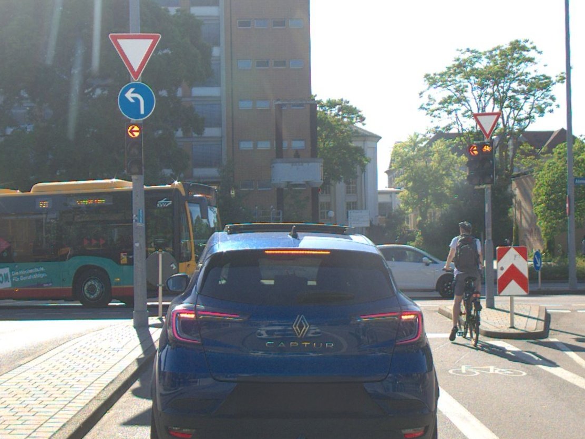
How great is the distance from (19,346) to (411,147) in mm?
68117

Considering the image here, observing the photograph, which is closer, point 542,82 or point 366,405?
point 366,405

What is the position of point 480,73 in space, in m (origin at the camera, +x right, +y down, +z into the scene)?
(14.59, -10.79, 66.19)

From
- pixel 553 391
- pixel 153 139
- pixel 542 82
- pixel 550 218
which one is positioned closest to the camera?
pixel 553 391

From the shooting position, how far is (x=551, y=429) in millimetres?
6947

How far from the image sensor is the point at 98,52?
51.7 meters

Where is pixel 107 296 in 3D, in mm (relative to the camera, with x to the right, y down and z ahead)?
(-4747, 1883, 21705)

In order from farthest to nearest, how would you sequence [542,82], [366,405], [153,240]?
[542,82], [153,240], [366,405]

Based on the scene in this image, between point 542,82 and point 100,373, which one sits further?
point 542,82

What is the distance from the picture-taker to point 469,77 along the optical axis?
69.8 metres

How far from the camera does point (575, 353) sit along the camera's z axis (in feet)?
37.3

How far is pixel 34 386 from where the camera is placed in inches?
316

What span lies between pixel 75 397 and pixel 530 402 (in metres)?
4.20

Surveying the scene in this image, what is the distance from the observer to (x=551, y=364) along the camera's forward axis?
1044cm

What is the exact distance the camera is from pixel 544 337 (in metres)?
13.1

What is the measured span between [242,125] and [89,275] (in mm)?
59423

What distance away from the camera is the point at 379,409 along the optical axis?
482 cm

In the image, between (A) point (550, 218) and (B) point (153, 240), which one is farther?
(A) point (550, 218)

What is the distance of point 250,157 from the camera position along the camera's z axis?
7965cm

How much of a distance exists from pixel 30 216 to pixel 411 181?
199 ft

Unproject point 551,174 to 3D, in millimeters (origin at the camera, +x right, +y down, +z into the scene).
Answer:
(14156, -2320, 46456)

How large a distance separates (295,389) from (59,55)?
49089 millimetres

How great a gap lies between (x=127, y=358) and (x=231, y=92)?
70968 mm
